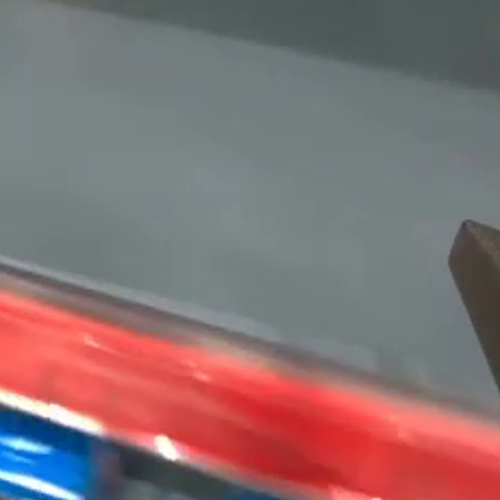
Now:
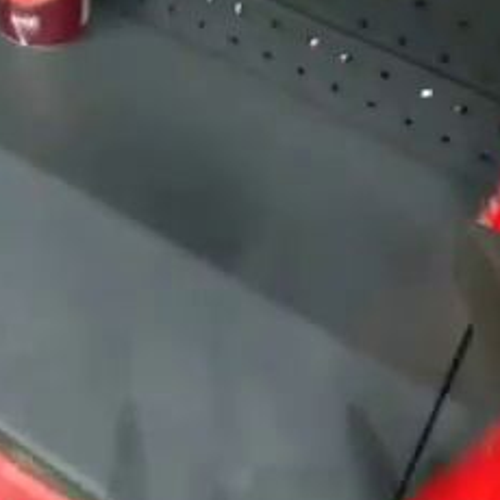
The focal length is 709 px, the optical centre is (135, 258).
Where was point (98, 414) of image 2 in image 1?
[323, 260]
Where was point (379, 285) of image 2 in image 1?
out of view
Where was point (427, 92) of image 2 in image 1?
out of view
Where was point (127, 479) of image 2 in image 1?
[411, 334]
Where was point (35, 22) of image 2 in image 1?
out of view
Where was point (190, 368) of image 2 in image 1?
[418, 176]
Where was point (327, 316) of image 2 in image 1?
out of view
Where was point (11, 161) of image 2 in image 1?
[56, 9]
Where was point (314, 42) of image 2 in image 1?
out of view
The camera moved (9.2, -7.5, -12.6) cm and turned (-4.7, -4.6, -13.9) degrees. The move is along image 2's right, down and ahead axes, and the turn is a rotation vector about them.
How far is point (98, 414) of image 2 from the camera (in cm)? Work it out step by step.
Match in image 1: (323, 260)
Lens distortion: small
With the camera's turn undone = (323, 260) rotated by (4.7, 4.6, 13.9) degrees = (386, 255)
Shift in x = 386 - 98 = 288 px
Pixels from centre = 386 - 135 = 251 px
Depth = (focal length * move right - pixels from centre * move ahead) / shift = (709 * 9.2 - 251 * (-12.6)) / 288 = (6522.8 - (-3162.6)) / 288 = 9685.4 / 288 = 33.6 cm
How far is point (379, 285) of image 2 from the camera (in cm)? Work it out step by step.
Match in image 1: out of view, so can't triangulate
Depth ~ 38.5 cm
